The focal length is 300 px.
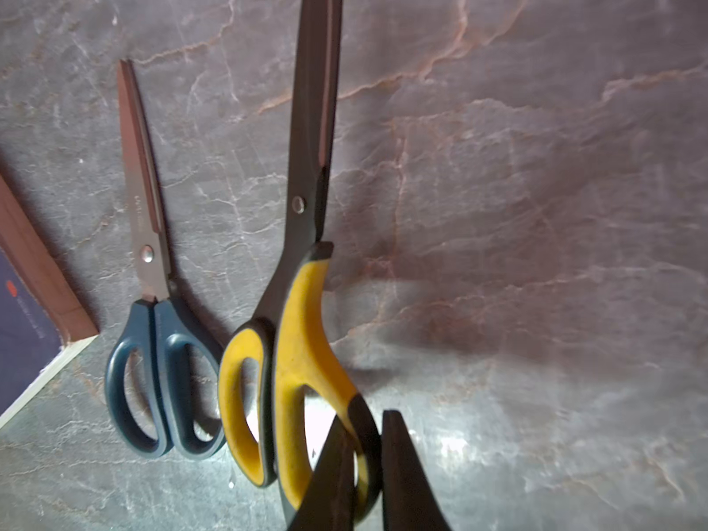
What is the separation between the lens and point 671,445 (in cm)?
9.8

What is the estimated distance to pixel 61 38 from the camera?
0.148 meters

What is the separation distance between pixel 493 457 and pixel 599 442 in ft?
0.121

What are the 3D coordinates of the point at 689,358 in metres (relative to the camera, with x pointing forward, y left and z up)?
(0.094, -0.111, -0.029)

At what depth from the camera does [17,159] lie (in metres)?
0.163

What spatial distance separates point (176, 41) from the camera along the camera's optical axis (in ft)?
0.433

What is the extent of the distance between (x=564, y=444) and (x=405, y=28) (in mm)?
153

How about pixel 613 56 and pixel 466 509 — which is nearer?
pixel 613 56

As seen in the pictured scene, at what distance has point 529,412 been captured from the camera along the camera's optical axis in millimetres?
109

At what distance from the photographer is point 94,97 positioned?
0.146m

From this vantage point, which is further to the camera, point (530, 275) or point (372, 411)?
point (372, 411)

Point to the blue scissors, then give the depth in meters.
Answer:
(152, 349), 0.142 meters

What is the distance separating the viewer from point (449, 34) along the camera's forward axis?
0.103m

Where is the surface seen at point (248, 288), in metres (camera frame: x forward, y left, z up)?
(0.136, 0.047, -0.010)

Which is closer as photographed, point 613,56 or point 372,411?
point 613,56

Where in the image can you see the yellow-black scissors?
(301,349)

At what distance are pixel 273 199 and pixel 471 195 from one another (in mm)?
80

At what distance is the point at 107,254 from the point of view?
0.155 meters

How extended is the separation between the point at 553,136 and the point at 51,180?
230mm
